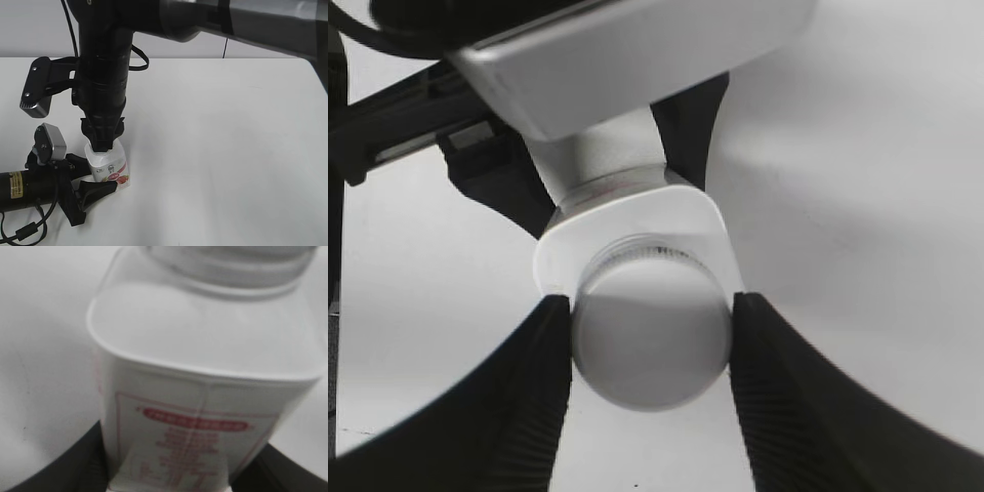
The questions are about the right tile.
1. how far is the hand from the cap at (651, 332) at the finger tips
Something like 0.4 cm.
